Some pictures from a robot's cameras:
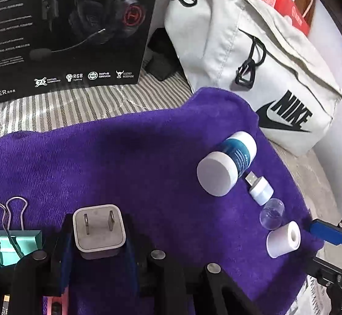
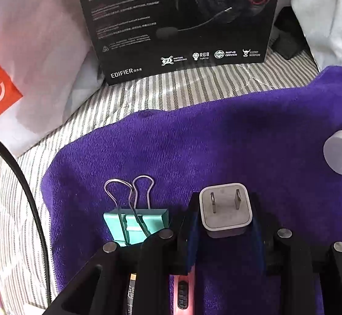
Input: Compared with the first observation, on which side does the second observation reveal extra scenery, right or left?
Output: left
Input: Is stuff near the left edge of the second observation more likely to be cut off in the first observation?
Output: yes
